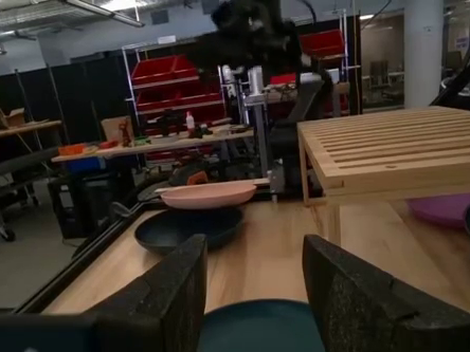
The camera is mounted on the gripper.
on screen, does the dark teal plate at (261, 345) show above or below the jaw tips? below
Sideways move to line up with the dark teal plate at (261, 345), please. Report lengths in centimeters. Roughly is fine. 2 centimeters right
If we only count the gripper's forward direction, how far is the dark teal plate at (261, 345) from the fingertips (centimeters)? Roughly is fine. 17 centimeters
